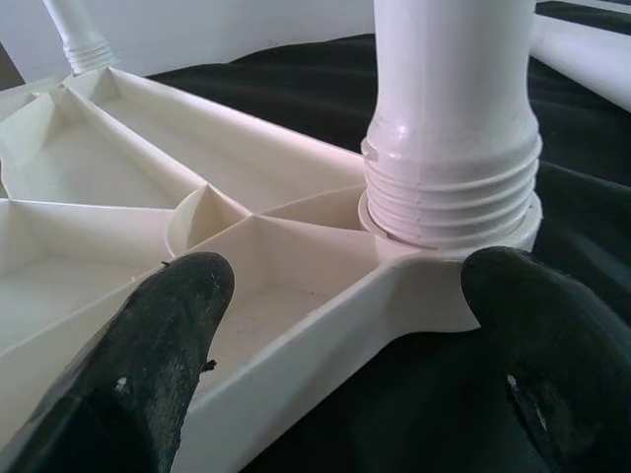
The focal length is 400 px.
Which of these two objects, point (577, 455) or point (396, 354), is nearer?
point (577, 455)

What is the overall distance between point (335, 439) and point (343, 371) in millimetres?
18

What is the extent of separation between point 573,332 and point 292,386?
0.067m

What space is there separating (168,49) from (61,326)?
464 millimetres

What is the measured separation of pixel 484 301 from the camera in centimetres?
8.7

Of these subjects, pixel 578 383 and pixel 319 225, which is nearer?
pixel 578 383

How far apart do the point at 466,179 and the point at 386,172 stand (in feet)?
0.067

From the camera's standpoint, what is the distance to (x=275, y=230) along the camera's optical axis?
0.142m

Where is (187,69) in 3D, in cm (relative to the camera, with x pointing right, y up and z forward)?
(-15.1, 19.2, 48.1)

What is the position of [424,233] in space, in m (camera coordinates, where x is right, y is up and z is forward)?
(0.030, -0.001, 0.109)

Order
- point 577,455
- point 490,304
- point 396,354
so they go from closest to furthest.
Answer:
point 577,455 → point 490,304 → point 396,354

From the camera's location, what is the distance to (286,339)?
0.333 ft

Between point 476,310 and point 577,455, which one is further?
point 476,310

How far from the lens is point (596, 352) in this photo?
6.2cm

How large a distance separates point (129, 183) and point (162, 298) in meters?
0.198

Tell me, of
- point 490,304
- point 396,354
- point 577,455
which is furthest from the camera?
point 396,354

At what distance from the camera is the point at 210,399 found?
8.7 cm

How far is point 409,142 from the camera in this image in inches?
3.97

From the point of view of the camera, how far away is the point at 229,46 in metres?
0.504

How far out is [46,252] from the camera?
0.199m

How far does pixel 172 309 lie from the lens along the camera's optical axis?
0.070 m

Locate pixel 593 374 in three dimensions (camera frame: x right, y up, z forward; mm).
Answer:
(43, -22, 61)
